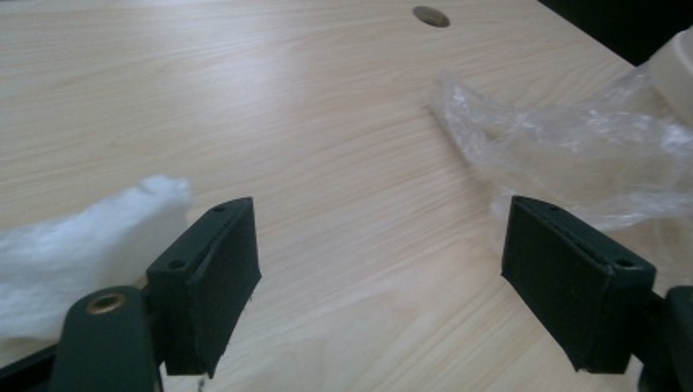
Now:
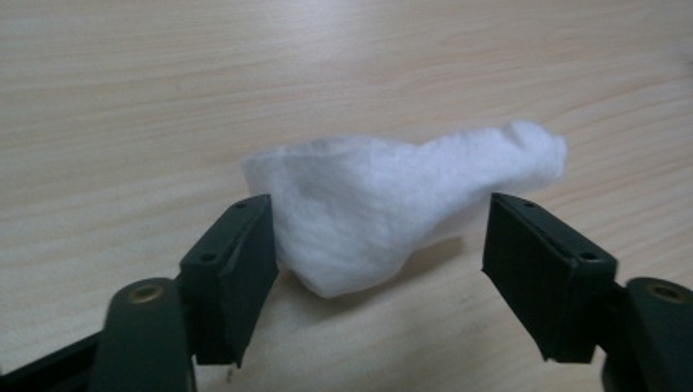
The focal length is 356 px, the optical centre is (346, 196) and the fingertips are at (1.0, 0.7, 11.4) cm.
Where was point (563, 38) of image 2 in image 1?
[322, 100]
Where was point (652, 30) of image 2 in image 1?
[400, 85]
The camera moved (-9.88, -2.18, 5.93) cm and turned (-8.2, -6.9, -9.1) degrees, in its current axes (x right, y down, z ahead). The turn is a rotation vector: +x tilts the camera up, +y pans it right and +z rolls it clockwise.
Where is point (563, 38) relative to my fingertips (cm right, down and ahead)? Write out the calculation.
Same point in image 1: (322, 100)
Lens distortion: small
Without the rotation = (322, 100) rotated by (8.2, 6.9, 9.1) degrees = (385, 43)
Parallax in x = 385 - 563 = -178 px
Pixels from centre = 385 - 346 = 39 px
Depth = (focal length * move right - pixels from centre * move ahead) / parallax = (356 * (-9.88) - 39 * 5.93) / (-178) = (-3517.28 - 231.27) / (-178) = -3748.55 / (-178) = 21.1 cm
Right of the camera ~ 13.0 cm
Down from the camera ~ -9.5 cm
Offset = (right, down, depth) - fingertips = (13.0, -9.5, 21.1) - (1.0, 0.7, 11.4) = (12.0, -10.2, 9.7) cm
Between the fingers? no
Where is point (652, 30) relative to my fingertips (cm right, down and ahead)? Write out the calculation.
Same point in image 1: (400, 85)
Lens distortion: small
Without the rotation = (400, 85) rotated by (8.2, 6.9, 9.1) degrees = (472, 37)
Parallax in x = 472 - 652 = -180 px
Pixels from centre = 472 - 346 = 126 px
Depth = (focal length * move right - pixels from centre * move ahead) / parallax = (356 * (-9.88) - 126 * 5.93) / (-180) = (-3517.28 - 747.18) / (-180) = -4264.46 / (-180) = 23.7 cm
Right of the camera ~ 20.6 cm
Down from the camera ~ -11.2 cm
Offset = (right, down, depth) - fingertips = (20.6, -11.2, 23.7) - (1.0, 0.7, 11.4) = (19.6, -11.9, 12.3) cm
Between the fingers? no
